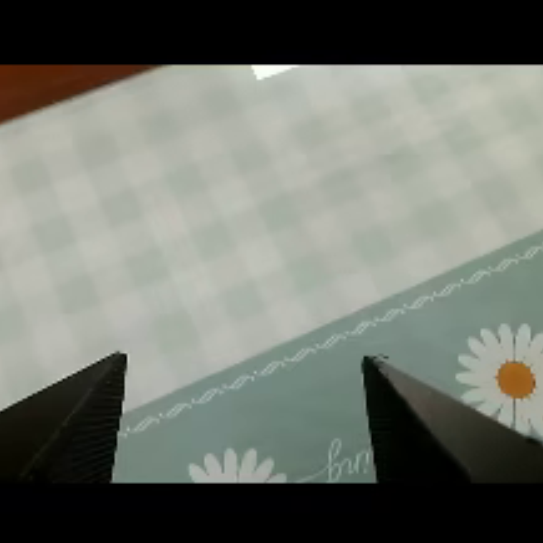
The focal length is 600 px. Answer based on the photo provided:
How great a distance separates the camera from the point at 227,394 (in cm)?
59.4

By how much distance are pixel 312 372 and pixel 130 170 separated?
298 mm

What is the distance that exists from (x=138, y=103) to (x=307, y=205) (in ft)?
0.76

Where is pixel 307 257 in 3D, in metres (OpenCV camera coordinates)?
(0.039, -0.015, 0.643)

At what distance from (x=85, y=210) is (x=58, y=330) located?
0.441 feet

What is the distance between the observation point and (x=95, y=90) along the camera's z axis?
0.69m

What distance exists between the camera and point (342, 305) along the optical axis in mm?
628

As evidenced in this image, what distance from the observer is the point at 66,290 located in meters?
0.62

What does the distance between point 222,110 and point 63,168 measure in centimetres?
19.2

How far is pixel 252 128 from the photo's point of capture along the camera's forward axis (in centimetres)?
68.9

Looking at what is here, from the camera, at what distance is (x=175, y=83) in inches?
27.62

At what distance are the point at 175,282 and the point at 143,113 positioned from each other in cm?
20.8

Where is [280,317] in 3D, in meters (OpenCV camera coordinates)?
(0.009, 0.048, 0.621)

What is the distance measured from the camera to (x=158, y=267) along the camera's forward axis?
0.63 m

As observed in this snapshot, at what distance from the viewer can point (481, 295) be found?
63.9 cm

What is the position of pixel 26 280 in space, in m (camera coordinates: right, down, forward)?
(-0.258, 0.009, 0.621)

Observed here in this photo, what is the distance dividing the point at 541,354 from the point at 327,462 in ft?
0.81

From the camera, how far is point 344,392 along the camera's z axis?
0.60 m
